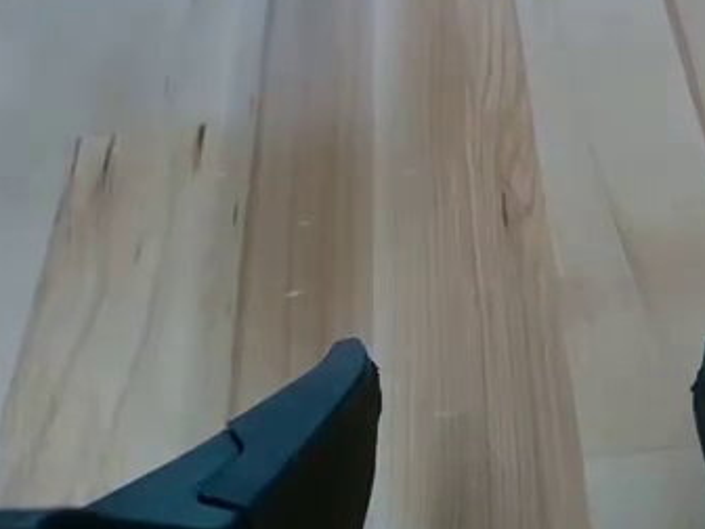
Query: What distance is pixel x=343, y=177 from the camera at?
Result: 18.4 cm
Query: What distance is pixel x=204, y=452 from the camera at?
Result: 7.3 cm
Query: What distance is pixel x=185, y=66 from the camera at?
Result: 21.8 cm
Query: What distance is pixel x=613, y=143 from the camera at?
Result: 16.9 cm
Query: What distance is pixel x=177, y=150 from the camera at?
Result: 20.1 cm
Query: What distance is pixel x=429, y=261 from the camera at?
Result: 16.5 cm
